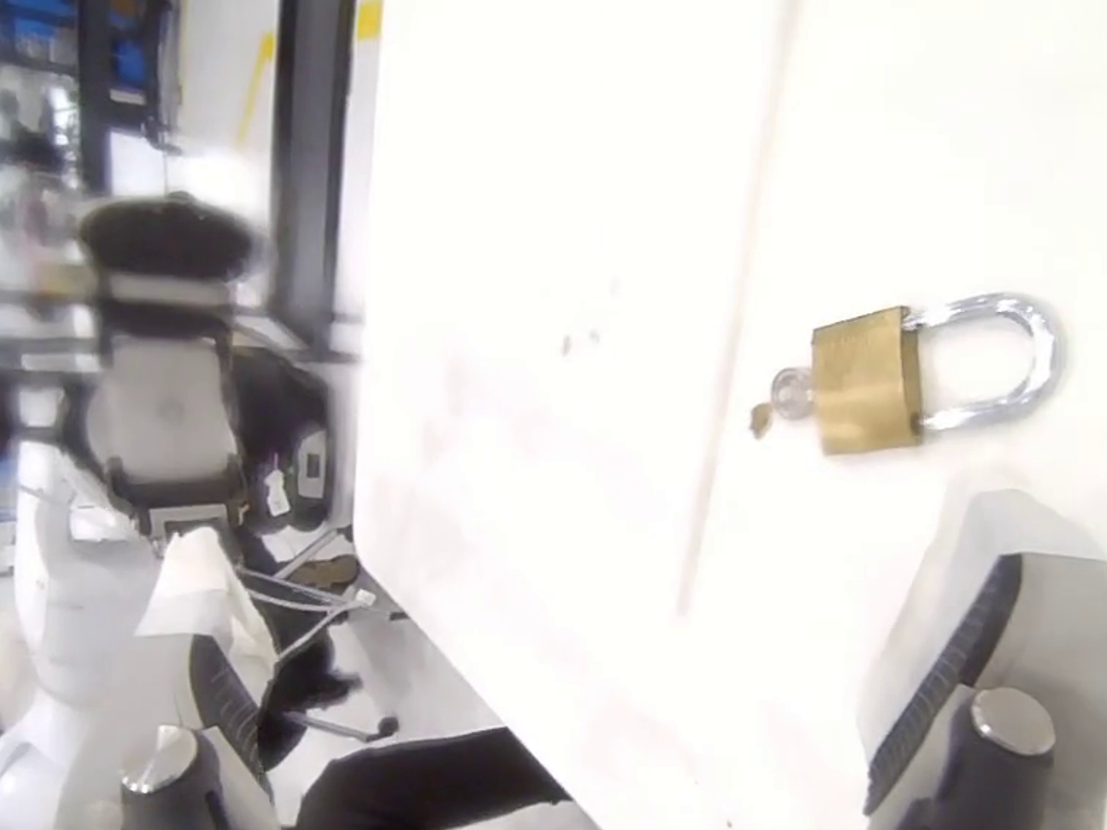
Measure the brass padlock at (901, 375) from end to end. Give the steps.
True size ≈ 9.9 cm
Edges: (770, 397), (1061, 350)
Size in pixels = √((1061 - 770)² + (397 - 350)²) = 295 px
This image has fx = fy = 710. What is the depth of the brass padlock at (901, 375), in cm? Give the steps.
Depth = focal length · true size / size in pixels = 710 · 9.9 / 295 = 23.8 cm
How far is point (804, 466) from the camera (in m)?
0.27
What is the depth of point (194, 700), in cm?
9.0
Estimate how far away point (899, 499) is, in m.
0.24
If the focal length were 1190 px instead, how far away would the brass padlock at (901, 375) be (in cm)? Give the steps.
Depth = focal length · true size / size in pixels = 1190 · 9.9 / 295 = 39.9 cm
